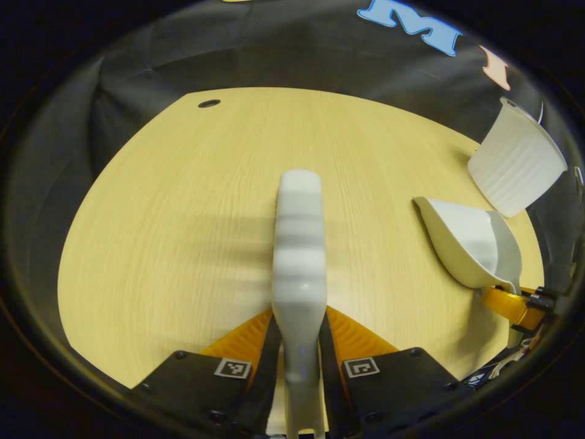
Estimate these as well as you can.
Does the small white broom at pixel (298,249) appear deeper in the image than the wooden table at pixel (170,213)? No.
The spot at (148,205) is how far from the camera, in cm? 20.7 cm.
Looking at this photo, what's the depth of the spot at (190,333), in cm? 13.1 cm.
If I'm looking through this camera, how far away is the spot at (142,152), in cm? 27.1 cm.
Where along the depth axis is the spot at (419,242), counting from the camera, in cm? 20.0 cm.
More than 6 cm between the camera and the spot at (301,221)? Yes.
